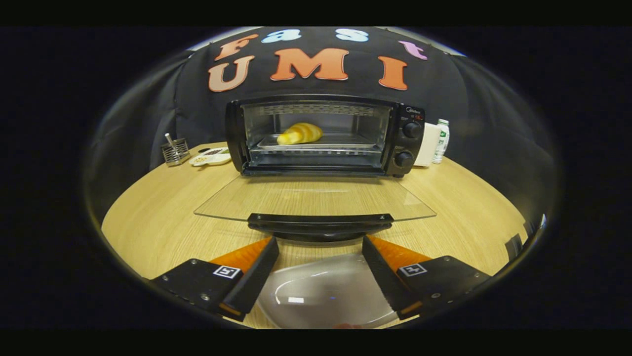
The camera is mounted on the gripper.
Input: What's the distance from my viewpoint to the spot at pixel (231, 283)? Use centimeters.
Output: 6.0 centimeters.
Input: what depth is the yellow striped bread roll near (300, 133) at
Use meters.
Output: About 0.303 meters.
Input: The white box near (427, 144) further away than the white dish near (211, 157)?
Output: No
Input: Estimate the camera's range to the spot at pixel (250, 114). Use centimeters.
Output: Close to 25.6 centimeters.
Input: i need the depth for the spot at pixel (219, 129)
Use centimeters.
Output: It's 79.7 centimeters away.
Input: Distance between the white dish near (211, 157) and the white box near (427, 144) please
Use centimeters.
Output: It comes to 60.6 centimeters.
